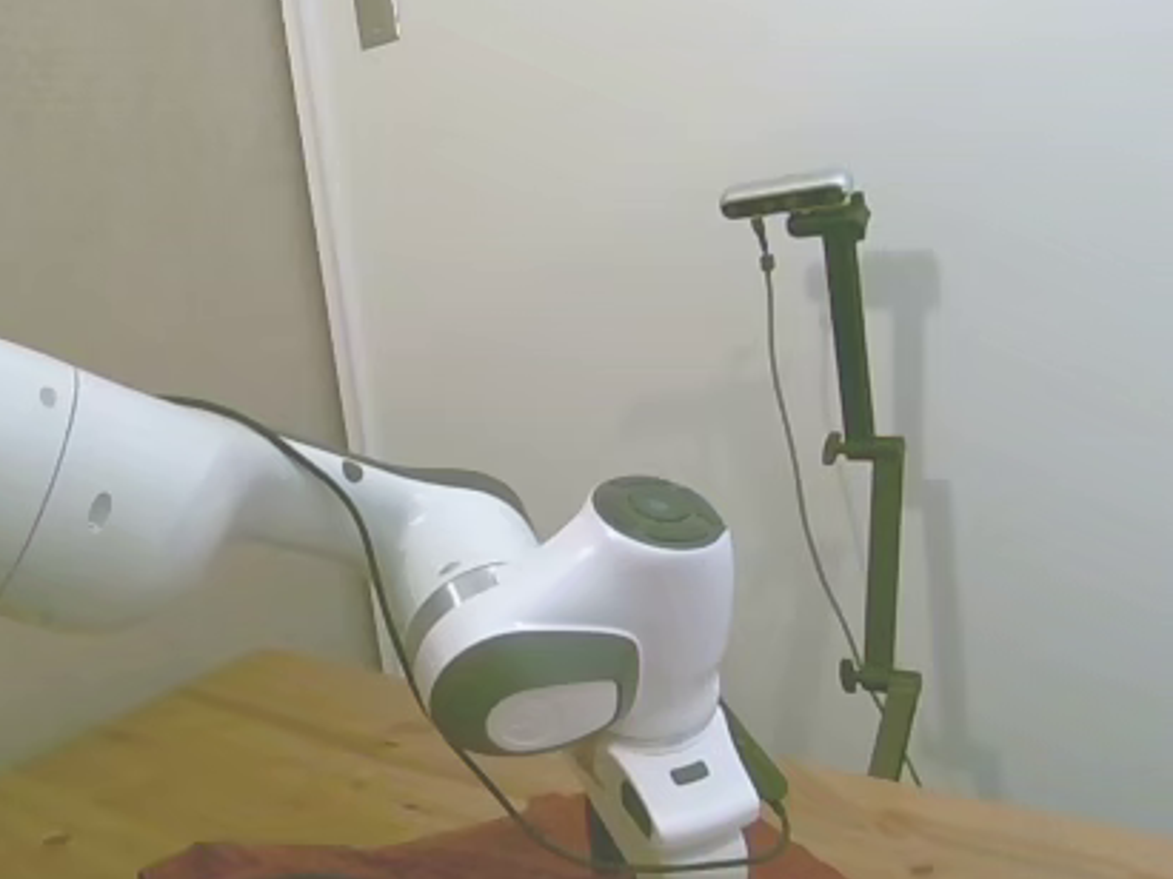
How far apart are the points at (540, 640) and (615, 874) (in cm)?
31.9
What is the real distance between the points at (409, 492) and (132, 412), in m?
0.208
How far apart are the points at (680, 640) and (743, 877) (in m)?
0.151
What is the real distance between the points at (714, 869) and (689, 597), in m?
0.163
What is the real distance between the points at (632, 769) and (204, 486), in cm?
29.7
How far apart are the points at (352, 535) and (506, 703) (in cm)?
13.6
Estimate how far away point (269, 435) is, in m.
0.582
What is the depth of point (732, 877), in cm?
61.7
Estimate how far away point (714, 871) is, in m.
0.613
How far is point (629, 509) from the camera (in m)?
0.562
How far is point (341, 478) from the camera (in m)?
0.600
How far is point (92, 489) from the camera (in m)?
0.428
